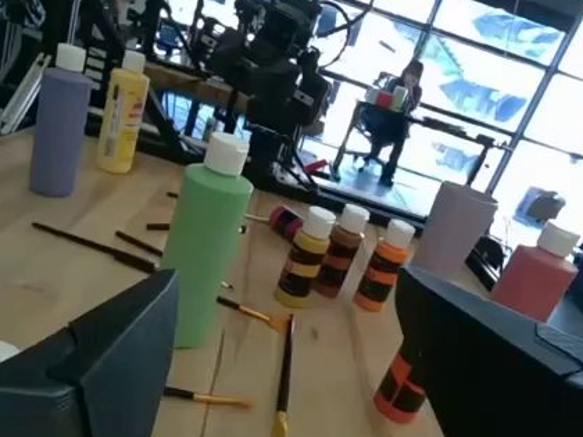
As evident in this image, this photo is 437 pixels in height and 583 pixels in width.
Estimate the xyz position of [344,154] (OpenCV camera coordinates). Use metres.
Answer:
(0.509, -0.620, 4.421)

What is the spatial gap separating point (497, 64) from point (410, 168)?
4.251 ft

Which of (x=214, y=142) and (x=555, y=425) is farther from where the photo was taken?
(x=214, y=142)

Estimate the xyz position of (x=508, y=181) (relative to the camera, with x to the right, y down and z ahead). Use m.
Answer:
(2.242, -0.391, 4.842)

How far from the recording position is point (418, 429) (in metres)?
0.352

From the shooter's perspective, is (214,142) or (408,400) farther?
(408,400)

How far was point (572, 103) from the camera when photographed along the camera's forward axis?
4584 mm

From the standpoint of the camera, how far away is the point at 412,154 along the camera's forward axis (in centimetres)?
480.3

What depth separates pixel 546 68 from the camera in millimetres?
4512

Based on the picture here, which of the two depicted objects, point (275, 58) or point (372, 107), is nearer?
point (275, 58)

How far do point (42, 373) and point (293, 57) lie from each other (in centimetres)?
57.2

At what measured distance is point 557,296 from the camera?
15.73 inches

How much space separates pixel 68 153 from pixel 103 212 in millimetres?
75

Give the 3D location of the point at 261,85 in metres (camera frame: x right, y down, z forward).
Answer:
(-0.037, -0.165, 0.554)

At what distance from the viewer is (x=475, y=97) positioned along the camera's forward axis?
15.351ft

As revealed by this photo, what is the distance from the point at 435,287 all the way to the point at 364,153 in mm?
4370

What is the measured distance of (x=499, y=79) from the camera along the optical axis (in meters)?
4.614

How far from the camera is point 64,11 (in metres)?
0.651

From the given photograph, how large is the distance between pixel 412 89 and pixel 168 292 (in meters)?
4.422

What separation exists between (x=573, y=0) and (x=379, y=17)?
5.761ft

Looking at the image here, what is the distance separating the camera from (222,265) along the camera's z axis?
0.325 metres

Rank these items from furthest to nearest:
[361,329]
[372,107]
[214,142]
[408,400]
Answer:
1. [372,107]
2. [361,329]
3. [408,400]
4. [214,142]

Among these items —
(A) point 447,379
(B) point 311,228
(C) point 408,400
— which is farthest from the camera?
(B) point 311,228
